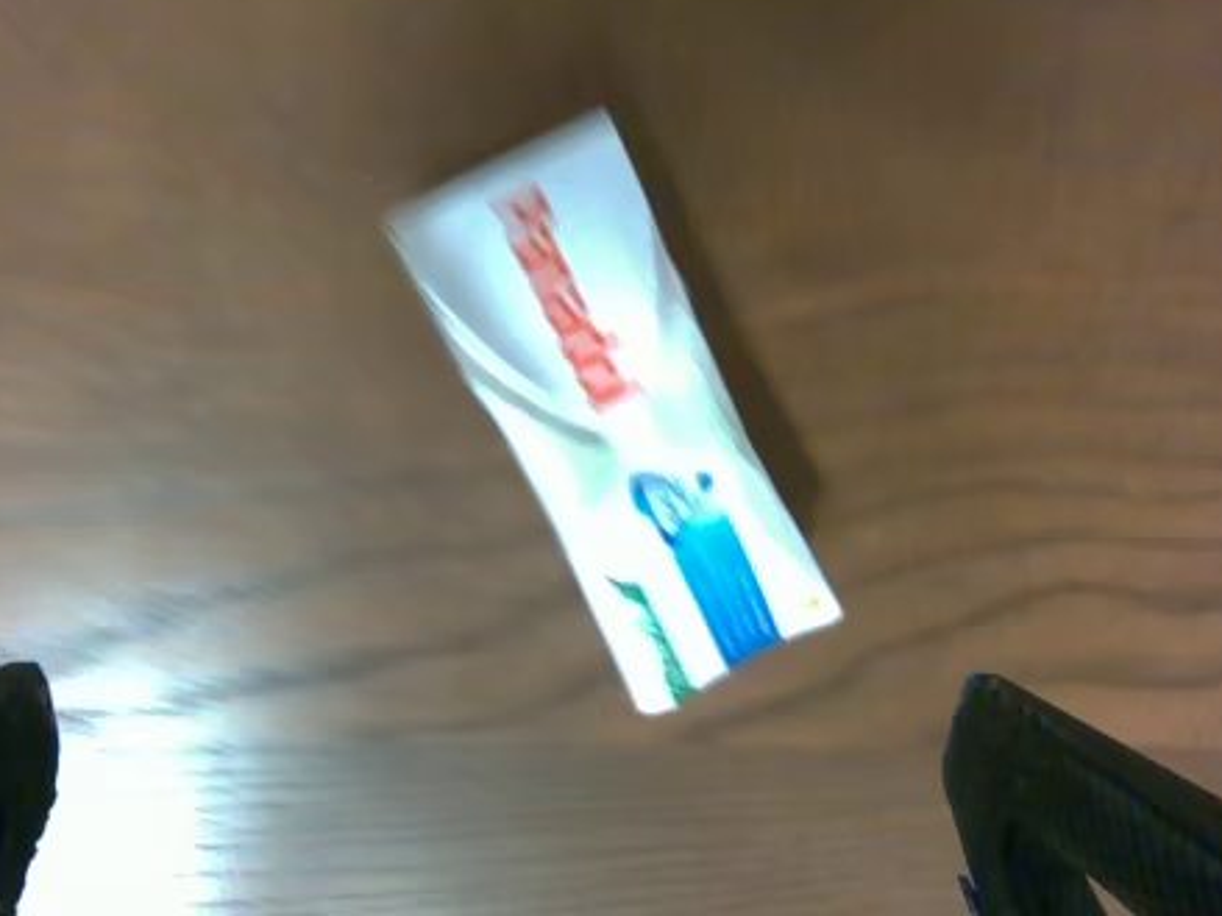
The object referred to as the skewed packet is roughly 119 millimeters long.
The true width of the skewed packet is 46 millimeters.
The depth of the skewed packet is 187 millimeters.
